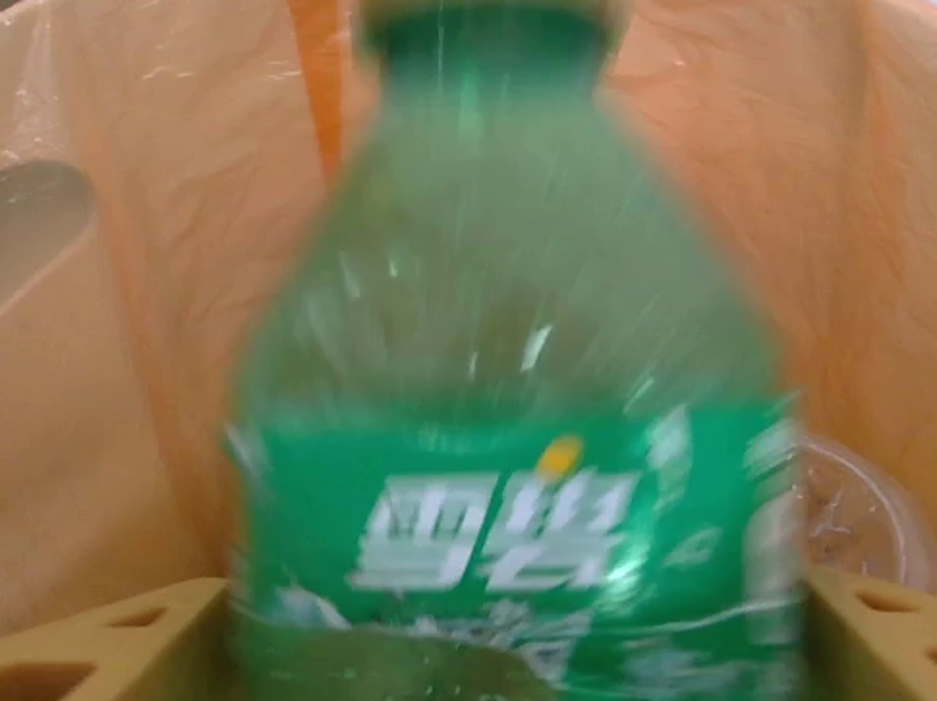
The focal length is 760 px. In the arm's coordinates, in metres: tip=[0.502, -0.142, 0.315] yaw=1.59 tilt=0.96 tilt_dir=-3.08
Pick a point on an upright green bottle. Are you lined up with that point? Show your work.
Upright green bottle: at (507, 356)
Going straight down, the gripper lands at: (504, 605)
Error right in the picture ≈ 0.001 m
Error up in the picture ≈ 0.020 m
Picture right, in the arm's axes = (cos(yaw), sin(yaw)) = (cos(1.59), sin(1.59)) = (-0.019, 1.000)
Picture up, in the arm's axes = (-sin(yaw), cos(yaw)) = (-1.000, -0.019)
Move = error right * picture right + error up * picture up = 0.001 * (-0.019, 1.000) + 0.020 * (-1.000, -0.019) = (-0.020, 0.001) m
New position = tip + move = (0.502, -0.142) + (-0.020, 0.001) = (0.482, -0.141) m
Distance to move = sqrt((-0.020)^2 + 0.001^2) = 0.02002 m
Lined up (within 0.02 m)? 0.02002 >= 0.02, so no
